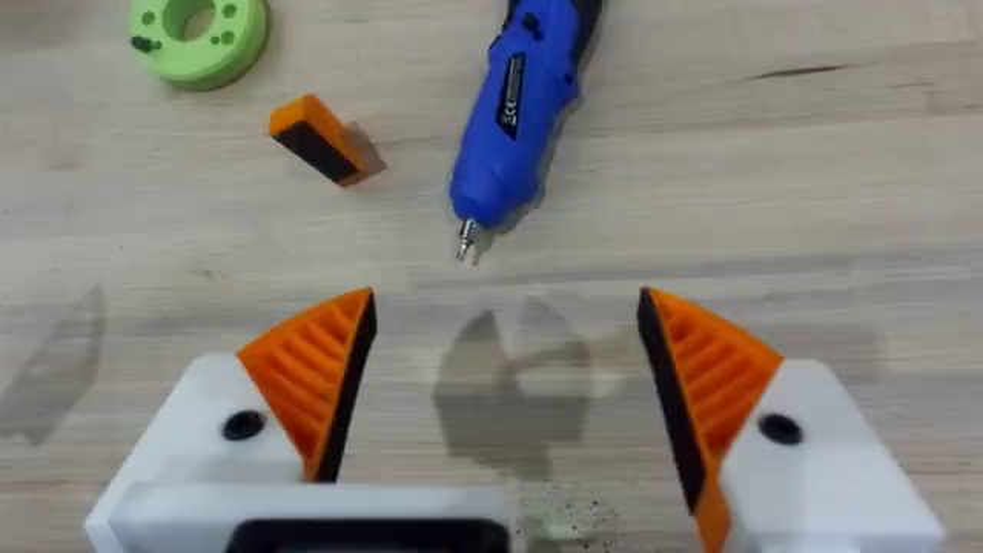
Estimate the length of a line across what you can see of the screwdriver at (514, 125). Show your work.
Real size ≈ 4.6 cm
Edges: (472, 112), (550, 136)
Apparent size = √((550 − 472)² + (136 − 112)²) = 82 px
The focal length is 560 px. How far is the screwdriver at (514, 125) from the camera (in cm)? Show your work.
Depth = focal length × real size ÷ apparent size = 560 × 4.6 ÷ 82 = 31.4 cm
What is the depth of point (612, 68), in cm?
35.0
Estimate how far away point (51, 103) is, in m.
0.392
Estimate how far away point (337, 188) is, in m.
0.360
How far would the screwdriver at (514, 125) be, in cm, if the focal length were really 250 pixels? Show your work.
Depth = focal length × real size ÷ apparent size = 250 × 4.6 ÷ 82 = 14.0 cm
